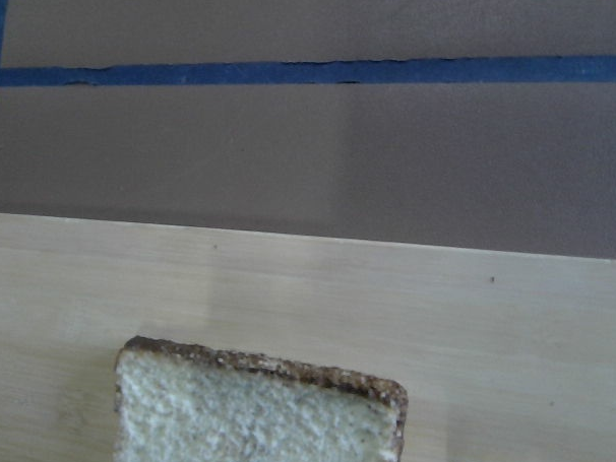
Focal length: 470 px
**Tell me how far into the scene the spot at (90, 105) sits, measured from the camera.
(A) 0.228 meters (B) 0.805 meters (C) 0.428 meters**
A

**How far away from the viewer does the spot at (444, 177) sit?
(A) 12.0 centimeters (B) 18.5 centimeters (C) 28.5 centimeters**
B

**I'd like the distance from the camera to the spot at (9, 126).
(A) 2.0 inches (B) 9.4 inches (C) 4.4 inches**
B

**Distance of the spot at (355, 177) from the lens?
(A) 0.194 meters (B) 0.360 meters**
A

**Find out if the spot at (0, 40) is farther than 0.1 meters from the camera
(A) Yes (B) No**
A

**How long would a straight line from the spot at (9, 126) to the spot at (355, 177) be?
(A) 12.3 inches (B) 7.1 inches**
B

